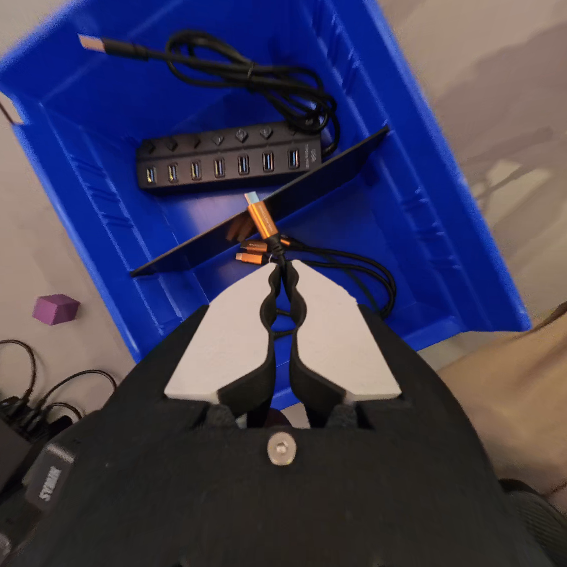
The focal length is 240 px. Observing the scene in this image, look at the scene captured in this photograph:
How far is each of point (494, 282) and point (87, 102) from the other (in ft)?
0.993

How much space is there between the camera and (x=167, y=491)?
43 millimetres

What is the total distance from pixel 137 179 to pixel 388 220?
0.231m

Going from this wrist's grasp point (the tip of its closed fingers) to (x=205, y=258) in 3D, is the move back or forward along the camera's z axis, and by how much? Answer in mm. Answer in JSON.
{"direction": "forward", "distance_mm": 88}

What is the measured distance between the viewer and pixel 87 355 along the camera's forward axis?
0.285m

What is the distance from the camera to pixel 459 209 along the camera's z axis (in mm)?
128

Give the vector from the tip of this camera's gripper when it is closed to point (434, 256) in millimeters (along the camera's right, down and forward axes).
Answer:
(105, -9, 24)

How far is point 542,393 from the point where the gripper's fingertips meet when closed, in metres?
0.268

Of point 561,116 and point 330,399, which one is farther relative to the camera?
point 561,116

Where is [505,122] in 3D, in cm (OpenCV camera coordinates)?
(19.3, -14.0, 20.7)

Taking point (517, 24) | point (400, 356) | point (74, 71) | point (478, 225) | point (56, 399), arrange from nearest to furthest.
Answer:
1. point (400, 356)
2. point (478, 225)
3. point (74, 71)
4. point (517, 24)
5. point (56, 399)

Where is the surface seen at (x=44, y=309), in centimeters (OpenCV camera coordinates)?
(-26.0, 2.8, 25.9)

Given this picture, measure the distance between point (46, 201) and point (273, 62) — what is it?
0.289 metres

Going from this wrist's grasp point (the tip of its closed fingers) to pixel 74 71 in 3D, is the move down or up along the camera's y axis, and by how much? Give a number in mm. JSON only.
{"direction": "up", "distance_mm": 134}

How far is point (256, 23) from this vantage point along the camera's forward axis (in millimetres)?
185

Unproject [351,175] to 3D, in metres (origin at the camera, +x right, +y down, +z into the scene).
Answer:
(0.059, -0.094, 0.207)

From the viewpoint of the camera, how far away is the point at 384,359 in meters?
0.072

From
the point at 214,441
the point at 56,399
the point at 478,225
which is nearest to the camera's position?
the point at 214,441

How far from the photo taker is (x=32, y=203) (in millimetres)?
275

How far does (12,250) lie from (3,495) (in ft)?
0.971

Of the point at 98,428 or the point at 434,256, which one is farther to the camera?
the point at 434,256

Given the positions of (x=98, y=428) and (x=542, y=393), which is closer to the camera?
(x=98, y=428)

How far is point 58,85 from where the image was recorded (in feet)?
0.541

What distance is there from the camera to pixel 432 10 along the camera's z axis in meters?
0.206

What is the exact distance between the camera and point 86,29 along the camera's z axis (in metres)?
0.146

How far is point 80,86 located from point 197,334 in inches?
8.52

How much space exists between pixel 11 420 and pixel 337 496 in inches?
16.69
